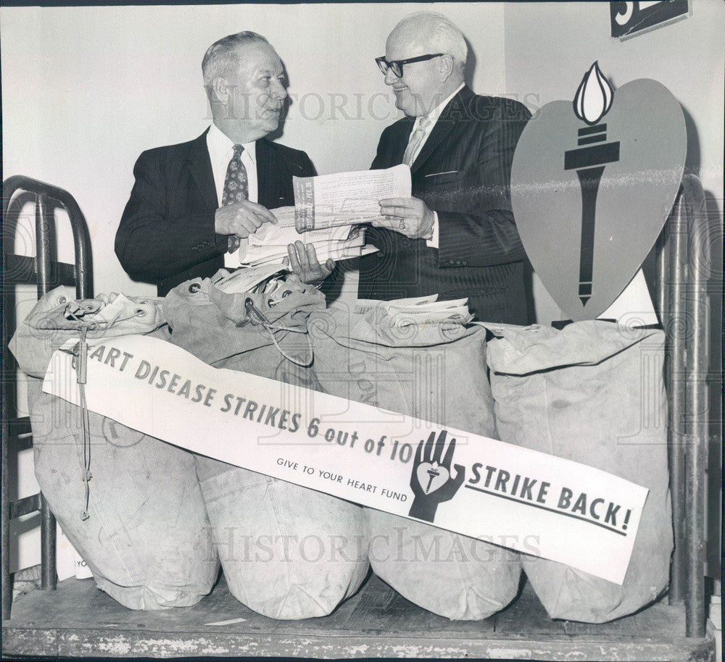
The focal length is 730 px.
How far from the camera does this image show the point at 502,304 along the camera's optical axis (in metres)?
1.99

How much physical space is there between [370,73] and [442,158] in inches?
12.6

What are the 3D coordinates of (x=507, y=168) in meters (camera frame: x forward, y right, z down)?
(1.91, 0.38, -0.43)

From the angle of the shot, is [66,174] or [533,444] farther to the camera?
[66,174]

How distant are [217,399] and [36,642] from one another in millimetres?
755

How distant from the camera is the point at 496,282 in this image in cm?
198

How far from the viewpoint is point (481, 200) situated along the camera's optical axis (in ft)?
6.29

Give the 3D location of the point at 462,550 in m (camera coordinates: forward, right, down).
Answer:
(1.70, 0.23, 0.51)

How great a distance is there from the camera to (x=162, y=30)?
2016mm

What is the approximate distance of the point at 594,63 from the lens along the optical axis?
1920 mm

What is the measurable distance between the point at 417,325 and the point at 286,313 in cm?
32

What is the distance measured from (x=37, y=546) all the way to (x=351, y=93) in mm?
1616

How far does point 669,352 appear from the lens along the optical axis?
1.73 m

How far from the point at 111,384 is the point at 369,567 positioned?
0.83 m

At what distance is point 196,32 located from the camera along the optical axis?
6.62ft

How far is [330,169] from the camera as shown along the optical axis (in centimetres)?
206

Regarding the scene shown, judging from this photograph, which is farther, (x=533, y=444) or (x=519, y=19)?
(x=519, y=19)

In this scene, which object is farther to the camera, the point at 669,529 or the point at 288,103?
the point at 288,103

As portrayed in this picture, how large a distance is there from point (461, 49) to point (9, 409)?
1550 millimetres

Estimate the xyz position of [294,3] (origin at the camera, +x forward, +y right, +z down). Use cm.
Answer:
(199, -19, -90)

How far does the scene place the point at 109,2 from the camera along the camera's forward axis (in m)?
2.00
